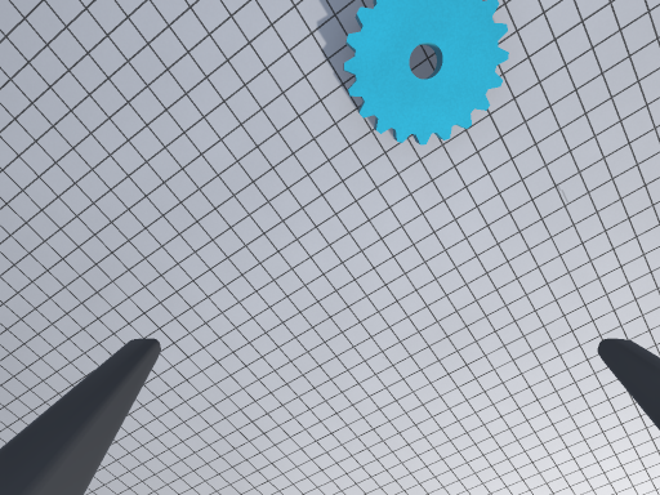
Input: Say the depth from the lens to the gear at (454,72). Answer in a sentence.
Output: The gear at (454,72) has a depth from the camera of 5.2 inches.
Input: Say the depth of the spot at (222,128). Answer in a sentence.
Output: The spot at (222,128) has a depth from the camera of 5.8 inches.
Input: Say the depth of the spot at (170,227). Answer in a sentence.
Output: The spot at (170,227) has a depth from the camera of 6.3 inches.
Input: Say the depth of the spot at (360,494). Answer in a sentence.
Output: The spot at (360,494) has a depth from the camera of 8.7 inches.
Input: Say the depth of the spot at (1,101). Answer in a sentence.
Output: The spot at (1,101) has a depth from the camera of 5.6 inches.
